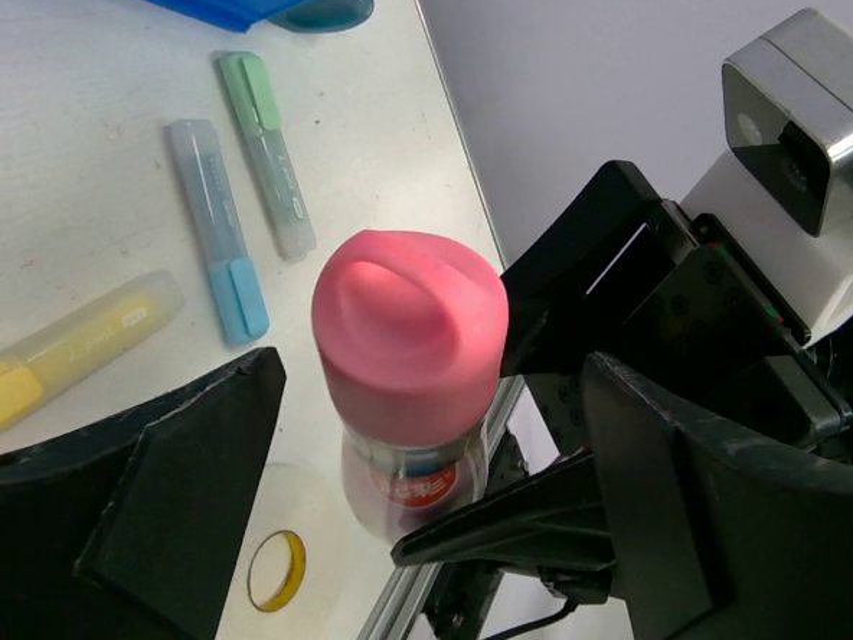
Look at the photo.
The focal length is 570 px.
With the gripper at the image centre, which of its sides is more likely to bump the white tape roll, right or left?

Left

Does the white tape roll miss out on being the more distant of it and the bottle near 411,309 from the lens?

No

Which direction, right or left, would the white tape roll travel in this view if relocated farther from the gripper on the same side?

Left

Pulled directly away from the camera, would the white tape roll lead the way ahead of the bottle near 411,309?

Yes

